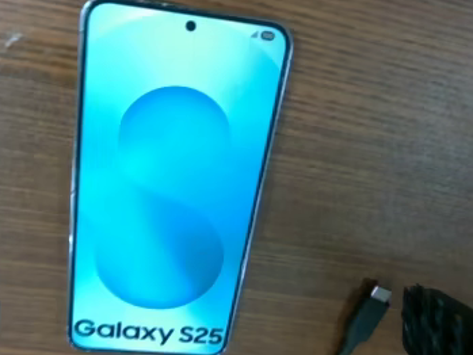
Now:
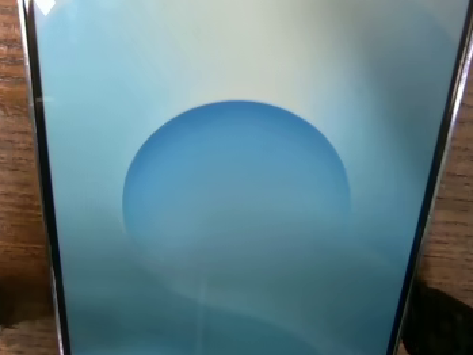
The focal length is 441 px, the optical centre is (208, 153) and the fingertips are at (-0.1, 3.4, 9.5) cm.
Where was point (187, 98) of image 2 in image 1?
[157, 83]
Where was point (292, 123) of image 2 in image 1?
[205, 101]
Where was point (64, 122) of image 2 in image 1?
[94, 89]
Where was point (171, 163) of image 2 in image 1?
[145, 116]
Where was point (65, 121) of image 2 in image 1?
[95, 88]
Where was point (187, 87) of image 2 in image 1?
[157, 77]
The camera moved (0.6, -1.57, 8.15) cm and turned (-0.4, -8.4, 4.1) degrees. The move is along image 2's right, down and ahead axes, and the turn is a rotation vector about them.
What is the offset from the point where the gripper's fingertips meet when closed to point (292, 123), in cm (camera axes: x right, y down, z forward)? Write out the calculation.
Match in image 1: (205, 101)
Lens distortion: small
Without the rotation = (205, 101) rotated by (0.4, 8.4, -4.1) degrees = (266, 95)
Disparity in y = 95 − 123 = -28 px
Pixels from centre = 95 − 153 = -58 px
Depth = (focal length × move down − pixels from centre × move ahead) ÷ disparity = (441 × (-1.57) − (-58) × 8.15) ÷ (-28) = (-692.37 − (-472.7)) ÷ (-28) = -219.67 ÷ (-28) = 7.8 cm
Right of the camera = (x − centre x) × depth ÷ focal length = (292 − 208) × 7.8 ÷ 441 = 1.5 cm
Down from the camera = (y − centre y) × depth ÷ focal length = (123 − 153) × 7.8 ÷ 441 = -0.5 cm
Offset = (right, down, depth) − fingertips = (1.5, -0.5, 7.8) − (-0.1, 3.4, 9.5) = (1.6, -3.9, -1.7) cm
Between the fingers? no
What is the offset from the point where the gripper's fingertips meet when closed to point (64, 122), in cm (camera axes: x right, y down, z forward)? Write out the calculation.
Match in image 1: (94, 89)
Lens distortion: small
Without the rotation = (94, 89) rotated by (0.4, 8.4, -4.1) degrees = (157, 93)
Disparity in x = 157 − 64 = 93 px
Pixels from centre = 157 − 208 = -51 px
Depth = (focal length × move right − pixels from centre × move ahead) ÷ disparity = (441 × 0.6 − (-51) × 8.15) ÷ 93 = (264.6 − (-415.65)) ÷ 93 = 680.25 ÷ 93 = 7.3 cm
Right of the camera = (x − centre x) × depth ÷ focal length = (64 − 208) × 7.3 ÷ 441 = -2.4 cm
Down from the camera = (y − centre y) × depth ÷ focal length = (122 − 153) × 7.3 ÷ 441 = -0.5 cm
Offset = (right, down, depth) − fingertips = (-2.4, -0.5, 7.3) − (-0.1, 3.4, 9.5) = (-2.3, -3.9, -2.2) cm
Between the fingers? no
